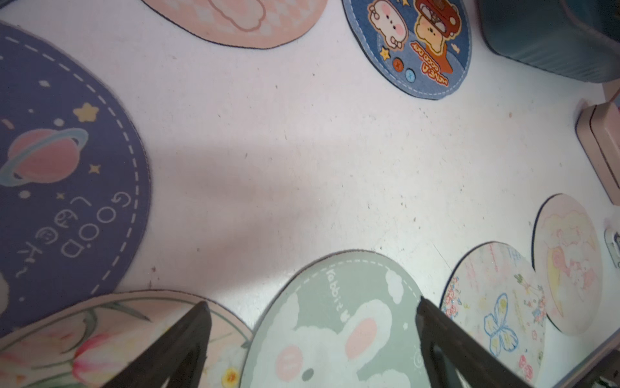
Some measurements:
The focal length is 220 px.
### Hey, which is nearer the camera, the spot at pixel column 470, row 117 or the spot at pixel column 125, row 25?
The spot at pixel column 125, row 25

### Hey, which is nearer the camera, the spot at pixel column 541, row 44 or the spot at pixel column 149, row 56?
The spot at pixel column 149, row 56

### Hey, which is nearer the camera, the spot at pixel column 298, row 77 or the spot at pixel column 228, row 248?
The spot at pixel column 228, row 248

### how far away is the spot at pixel column 140, row 17 from the camera in this shot
Answer in millimetres.
Approximately 143mm

### Estimate the true distance between the spot at pixel column 125, row 25 and the spot at pixel column 470, row 117. Answer in millimetres.
Approximately 332mm

### Determine the distance from the spot at pixel column 140, row 17 to the spot at pixel column 228, row 248. Answer in millimetres.
Approximately 155mm

### If you measured straight from the spot at pixel column 149, row 56 to the spot at pixel column 298, row 77 with a ruler, what would you get, in millimetres?
Approximately 104mm

